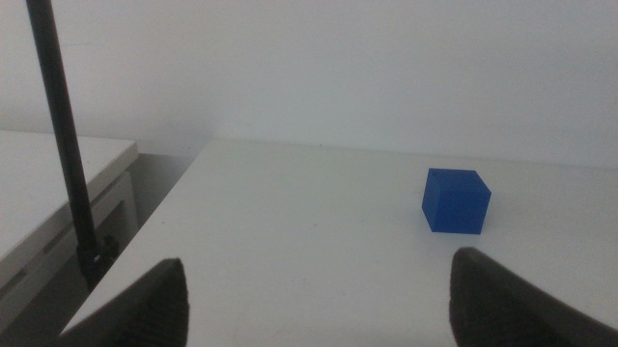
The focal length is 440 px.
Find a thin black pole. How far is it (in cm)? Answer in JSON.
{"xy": [66, 145], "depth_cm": 44.1}
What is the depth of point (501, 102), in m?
0.605
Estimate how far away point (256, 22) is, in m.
0.584
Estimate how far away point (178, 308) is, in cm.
11.1
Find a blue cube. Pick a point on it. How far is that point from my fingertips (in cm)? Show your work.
Where the fingertips would meet: at (323, 287), depth ≈ 11.9 cm
Blue cube: at (455, 200), depth ≈ 44.5 cm
Ahead = object depth - fingertip depth = 44.5 - 11.9 = 32.6 cm
Right of the fingertips ≈ 14.5 cm
Down from the fingertips ≈ -0.3 cm
Distance = sqrt(ahead^2 + right^2 + down^2) = sqrt(32.6^2 + 14.5^2 + (-0.3)^2) = 35.7 cm
